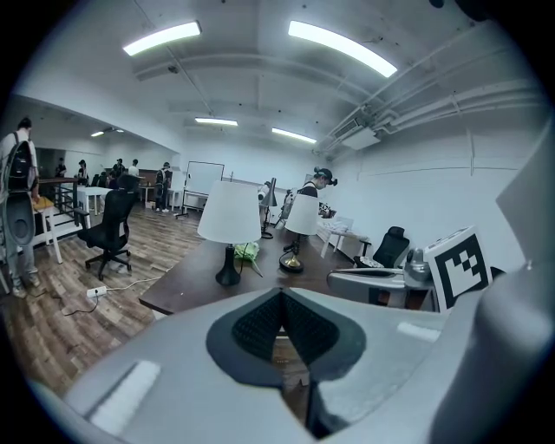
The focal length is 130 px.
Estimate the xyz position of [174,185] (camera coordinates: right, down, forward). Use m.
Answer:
(-3.743, -1.386, 3.875)

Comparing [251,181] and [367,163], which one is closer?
[367,163]

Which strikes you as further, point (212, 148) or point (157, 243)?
point (212, 148)

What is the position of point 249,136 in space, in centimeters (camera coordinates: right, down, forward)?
(-100.1, -294.5, 388.7)

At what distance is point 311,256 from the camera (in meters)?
0.861

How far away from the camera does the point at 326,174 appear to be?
134.5 centimetres

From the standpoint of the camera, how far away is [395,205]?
1829 millimetres

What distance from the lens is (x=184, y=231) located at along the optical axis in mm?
2497

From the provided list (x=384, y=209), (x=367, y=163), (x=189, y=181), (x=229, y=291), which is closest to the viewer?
(x=229, y=291)

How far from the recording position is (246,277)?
1.672 feet

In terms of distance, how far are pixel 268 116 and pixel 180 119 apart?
3.013 meters

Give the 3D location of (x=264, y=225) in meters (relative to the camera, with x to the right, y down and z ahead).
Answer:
(-0.130, 0.021, 1.204)

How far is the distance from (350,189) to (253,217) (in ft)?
11.524

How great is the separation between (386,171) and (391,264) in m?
1.776

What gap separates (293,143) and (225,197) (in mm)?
4542

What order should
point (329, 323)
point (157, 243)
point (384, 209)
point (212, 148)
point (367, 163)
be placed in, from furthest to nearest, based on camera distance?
point (212, 148), point (367, 163), point (384, 209), point (157, 243), point (329, 323)

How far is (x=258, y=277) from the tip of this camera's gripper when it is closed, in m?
0.459

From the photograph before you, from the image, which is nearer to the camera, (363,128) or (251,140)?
(363,128)

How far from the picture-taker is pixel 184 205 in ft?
11.526

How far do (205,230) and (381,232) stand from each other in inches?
107.24

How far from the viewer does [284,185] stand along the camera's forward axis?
4.405 meters

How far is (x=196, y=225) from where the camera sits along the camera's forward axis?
10.036 ft

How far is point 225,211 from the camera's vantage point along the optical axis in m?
0.348

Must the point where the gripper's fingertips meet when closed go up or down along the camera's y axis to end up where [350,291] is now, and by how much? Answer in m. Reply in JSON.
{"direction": "down", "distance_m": 0.030}

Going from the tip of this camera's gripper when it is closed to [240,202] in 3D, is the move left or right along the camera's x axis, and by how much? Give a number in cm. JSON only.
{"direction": "left", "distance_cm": 11.9}

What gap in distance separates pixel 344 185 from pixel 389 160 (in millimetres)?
1516

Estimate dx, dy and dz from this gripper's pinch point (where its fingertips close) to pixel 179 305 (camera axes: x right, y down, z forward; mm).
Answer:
(-294, 182, 174)
